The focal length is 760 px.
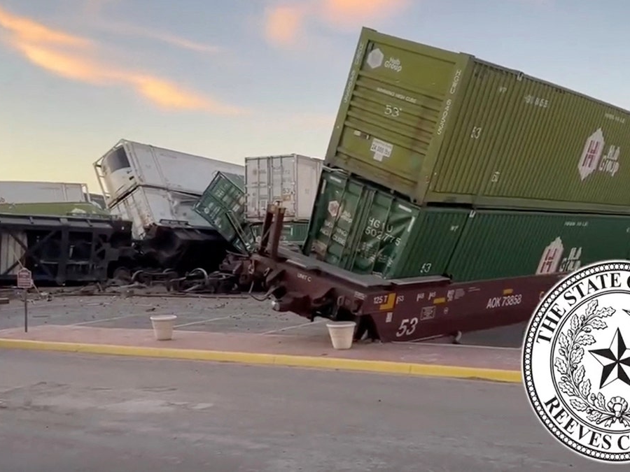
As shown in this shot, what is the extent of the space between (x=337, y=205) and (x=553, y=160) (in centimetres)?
412

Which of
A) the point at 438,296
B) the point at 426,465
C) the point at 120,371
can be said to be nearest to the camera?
the point at 426,465

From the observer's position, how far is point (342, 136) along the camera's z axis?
508 inches

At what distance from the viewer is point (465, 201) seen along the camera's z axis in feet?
40.7

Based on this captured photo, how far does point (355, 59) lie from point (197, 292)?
1461 cm

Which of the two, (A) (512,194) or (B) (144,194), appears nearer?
(A) (512,194)

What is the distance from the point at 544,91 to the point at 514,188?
1739 mm

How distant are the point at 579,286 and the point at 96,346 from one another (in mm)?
9932

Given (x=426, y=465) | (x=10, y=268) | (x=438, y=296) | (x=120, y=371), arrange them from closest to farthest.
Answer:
(x=426, y=465) → (x=120, y=371) → (x=438, y=296) → (x=10, y=268)

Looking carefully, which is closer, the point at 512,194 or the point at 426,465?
the point at 426,465

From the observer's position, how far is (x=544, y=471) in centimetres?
568

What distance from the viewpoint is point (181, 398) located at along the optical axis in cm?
852

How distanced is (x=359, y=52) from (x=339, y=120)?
1164 mm

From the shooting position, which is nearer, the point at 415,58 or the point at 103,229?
the point at 415,58

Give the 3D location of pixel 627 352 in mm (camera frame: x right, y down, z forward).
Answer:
(1777, 661, 4340)

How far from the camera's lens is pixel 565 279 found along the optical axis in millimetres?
4288

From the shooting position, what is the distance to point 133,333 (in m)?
14.3

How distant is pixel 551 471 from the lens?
224 inches

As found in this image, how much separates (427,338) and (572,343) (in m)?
8.66

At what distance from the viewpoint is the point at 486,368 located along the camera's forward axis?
993 cm

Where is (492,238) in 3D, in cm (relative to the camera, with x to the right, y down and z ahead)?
(310, 5, 1331)

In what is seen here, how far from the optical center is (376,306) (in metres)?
11.7

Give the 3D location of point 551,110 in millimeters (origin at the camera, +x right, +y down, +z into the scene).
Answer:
(4124, -2193, 13277)
